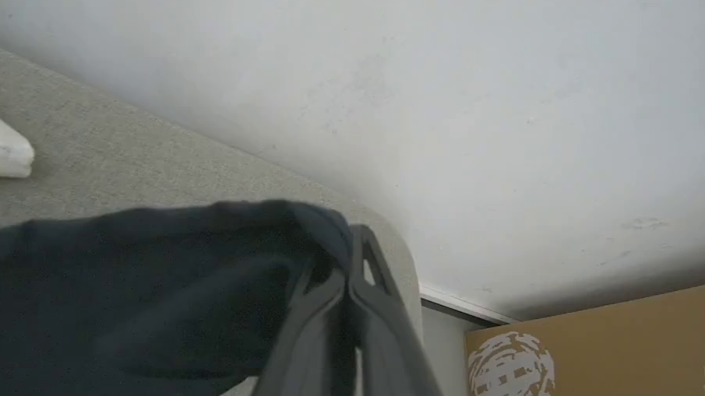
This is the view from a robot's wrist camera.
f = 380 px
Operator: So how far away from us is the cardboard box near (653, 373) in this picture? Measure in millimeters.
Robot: Approx. 542mm
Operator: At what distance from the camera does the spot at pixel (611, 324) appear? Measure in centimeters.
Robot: Approx. 60.4cm
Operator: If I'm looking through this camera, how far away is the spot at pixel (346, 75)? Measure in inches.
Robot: Approx. 13.7in
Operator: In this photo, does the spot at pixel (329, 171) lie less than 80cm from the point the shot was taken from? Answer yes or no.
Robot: Yes
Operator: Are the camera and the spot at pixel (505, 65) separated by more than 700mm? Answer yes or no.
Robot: No
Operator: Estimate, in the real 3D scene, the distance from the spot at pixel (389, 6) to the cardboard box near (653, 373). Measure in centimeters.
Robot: Approx. 61.3cm
